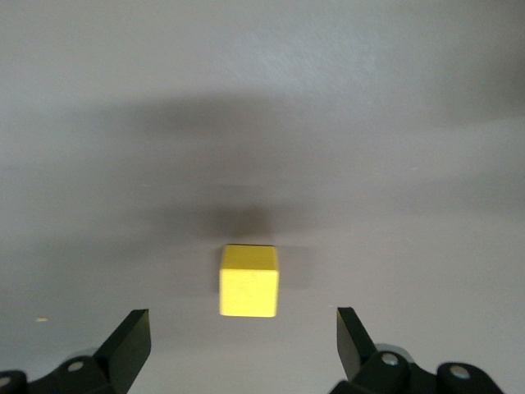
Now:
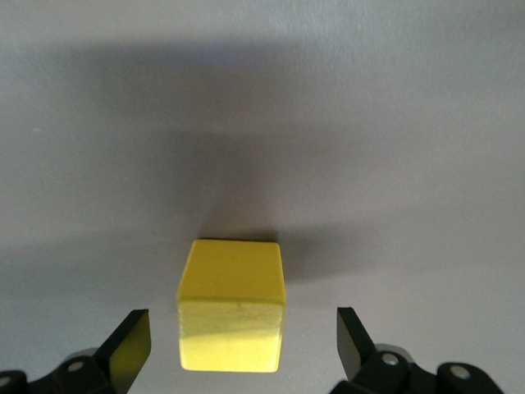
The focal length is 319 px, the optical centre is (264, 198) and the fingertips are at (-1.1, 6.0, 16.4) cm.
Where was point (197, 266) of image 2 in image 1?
[228, 255]
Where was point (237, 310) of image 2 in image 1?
[252, 277]
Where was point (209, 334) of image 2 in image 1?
[236, 292]
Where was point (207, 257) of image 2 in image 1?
[234, 252]
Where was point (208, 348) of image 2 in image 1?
[235, 301]
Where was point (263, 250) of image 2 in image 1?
[266, 249]
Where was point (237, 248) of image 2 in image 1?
[250, 248]
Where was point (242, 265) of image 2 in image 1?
[254, 256]
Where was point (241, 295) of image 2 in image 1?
[254, 268]
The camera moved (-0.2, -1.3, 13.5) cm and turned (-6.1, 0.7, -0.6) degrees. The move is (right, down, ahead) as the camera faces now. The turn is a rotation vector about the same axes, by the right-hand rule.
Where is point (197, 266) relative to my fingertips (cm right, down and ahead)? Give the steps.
Match in image 1: (228, 255)
Lens distortion: small
With the camera's turn undone = (228, 255) rotated by (6.1, -0.7, 0.6) degrees = (224, 220)
Shift in y = 220 − 266 = -46 px
Pixels from centre = 220 − 198 = 22 px
Depth = (focal length × move down − pixels from centre × move ahead) ÷ shift = (319 × (-1.3) − 22 × 13.5) ÷ (-46) = (-414.7 − 297) ÷ (-46) = -711.7 ÷ (-46) = 15.5 cm
Right of the camera = (x − centre x) × depth ÷ focal length = (197 − 264) × 15.5 ÷ 319 = -3.3 cm
Down from the camera = (y − centre y) × depth ÷ focal length = (266 − 198) × 15.5 ÷ 319 = 3.3 cm
Offset = (right, down, depth) − fingertips = (-3.3, 3.3, 15.5) − (-1.1, 6.0, 16.4) = (-2.2, -2.7, -0.9) cm
Would the fingertips close on that exact spot? no
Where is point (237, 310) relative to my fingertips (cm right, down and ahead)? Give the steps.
Match in image 1: (252, 277)
Lens distortion: small
With the camera's turn undone = (252, 277) rotated by (6.1, -0.7, 0.6) degrees = (248, 242)
Shift in y = 242 − 310 = -68 px
Pixels from centre = 242 − 198 = 44 px
Depth = (focal length × move down − pixels from centre × move ahead) ÷ shift = (319 × (-1.3) − 44 × 13.5) ÷ (-68) = (-414.7 − 594) ÷ (-68) = -1008.7 ÷ (-68) = 14.8 cm
Right of the camera = (x − centre x) × depth ÷ focal length = (237 − 264) × 14.8 ÷ 319 = -1.3 cm
Down from the camera = (y − centre y) × depth ÷ focal length = (310 − 198) × 14.8 ÷ 319 = 5.2 cm
Offset = (right, down, depth) − fingertips = (-1.3, 5.2, 14.8) − (-1.1, 6.0, 16.4) = (-0.2, -0.8, -1.6) cm
Would the fingertips close on that exact spot? yes
